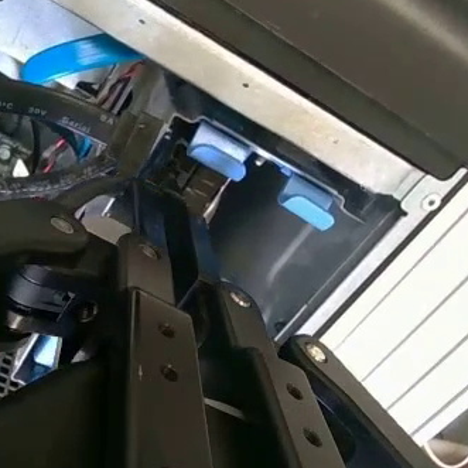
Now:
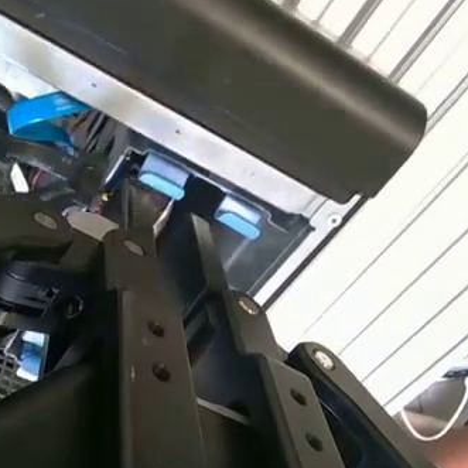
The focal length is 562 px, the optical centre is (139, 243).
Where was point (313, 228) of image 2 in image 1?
[404, 213]
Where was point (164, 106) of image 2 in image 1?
[230, 51]
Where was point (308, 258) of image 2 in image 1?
[395, 252]
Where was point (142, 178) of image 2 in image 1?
[192, 154]
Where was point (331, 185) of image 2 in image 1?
[432, 157]
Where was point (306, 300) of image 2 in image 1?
hidden
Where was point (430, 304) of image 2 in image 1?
[467, 319]
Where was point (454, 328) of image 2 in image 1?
out of view
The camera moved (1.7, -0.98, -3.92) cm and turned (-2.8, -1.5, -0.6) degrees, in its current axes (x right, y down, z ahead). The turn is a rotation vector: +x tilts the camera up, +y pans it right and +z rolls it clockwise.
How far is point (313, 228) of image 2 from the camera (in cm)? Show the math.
In image 1: (404, 213)
Lens distortion: small
Corrected for the turn = (404, 213) rotated by (2.8, 1.5, 0.6) degrees = (424, 188)
Parallax in x = 424 - 313 = 111 px
Pixels from centre = 424 - 139 = 285 px
Depth = (focal length * move right - pixels from centre * move ahead) / parallax = (562 * 1.7 - 285 * (-3.92)) / 111 = (955.4 - (-1117.2)) / 111 = 2072.6 / 111 = 18.7 cm
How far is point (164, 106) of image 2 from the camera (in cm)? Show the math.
In image 1: (230, 51)
Lens distortion: small
Corrected for the turn = (230, 51) rotated by (2.8, 1.5, 0.6) degrees = (249, 20)
Parallax in y = 20 - 106 = -86 px
Pixels from centre = 20 - 243 = -223 px
Depth = (focal length * move down - pixels from centre * move ahead) / parallax = (562 * (-0.98) - (-223) * (-3.92)) / (-86) = (-550.76 - 874.16) / (-86) = -1424.92 / (-86) = 16.6 cm
